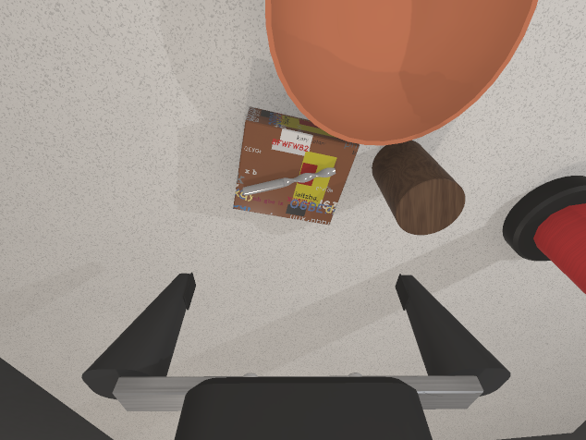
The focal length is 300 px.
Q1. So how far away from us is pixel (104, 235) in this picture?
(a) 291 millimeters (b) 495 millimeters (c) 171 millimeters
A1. a

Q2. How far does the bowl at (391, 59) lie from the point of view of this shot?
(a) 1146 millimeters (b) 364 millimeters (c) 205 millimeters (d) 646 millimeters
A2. c

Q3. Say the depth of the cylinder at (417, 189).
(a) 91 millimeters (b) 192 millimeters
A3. b

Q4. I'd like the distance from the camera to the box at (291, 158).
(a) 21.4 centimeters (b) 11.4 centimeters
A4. a

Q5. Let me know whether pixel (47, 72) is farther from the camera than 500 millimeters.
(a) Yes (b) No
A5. b

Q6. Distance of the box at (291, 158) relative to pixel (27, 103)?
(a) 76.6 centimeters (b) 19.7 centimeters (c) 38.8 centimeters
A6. b

